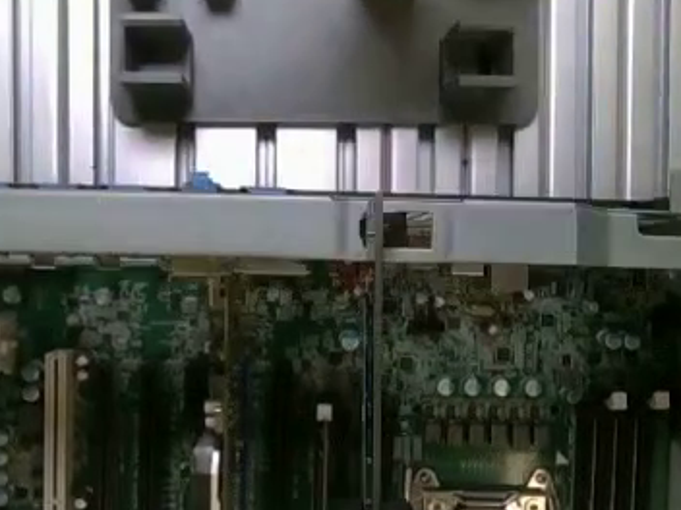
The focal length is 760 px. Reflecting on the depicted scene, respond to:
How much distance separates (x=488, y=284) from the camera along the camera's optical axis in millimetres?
338

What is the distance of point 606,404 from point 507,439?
0.166 ft

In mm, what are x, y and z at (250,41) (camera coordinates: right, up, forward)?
(-43, 102, 368)

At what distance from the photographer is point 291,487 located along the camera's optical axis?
354 mm

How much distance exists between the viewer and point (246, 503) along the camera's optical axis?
35.2 centimetres

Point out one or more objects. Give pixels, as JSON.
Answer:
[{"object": "stick", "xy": [376, 358]}]

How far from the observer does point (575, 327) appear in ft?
1.205

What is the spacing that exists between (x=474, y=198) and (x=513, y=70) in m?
0.066

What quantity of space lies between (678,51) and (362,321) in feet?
0.696

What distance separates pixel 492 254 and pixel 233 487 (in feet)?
0.527

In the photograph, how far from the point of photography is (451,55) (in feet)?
1.177

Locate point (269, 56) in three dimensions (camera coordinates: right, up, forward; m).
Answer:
(-0.034, 0.095, 0.369)

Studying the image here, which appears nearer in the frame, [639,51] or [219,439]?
[219,439]

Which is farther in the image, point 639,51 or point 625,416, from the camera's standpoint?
point 639,51

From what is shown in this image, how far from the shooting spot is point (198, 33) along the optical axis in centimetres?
36.6

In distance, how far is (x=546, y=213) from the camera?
0.692ft

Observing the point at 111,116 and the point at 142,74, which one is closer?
the point at 142,74

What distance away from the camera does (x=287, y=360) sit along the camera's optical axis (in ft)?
1.161
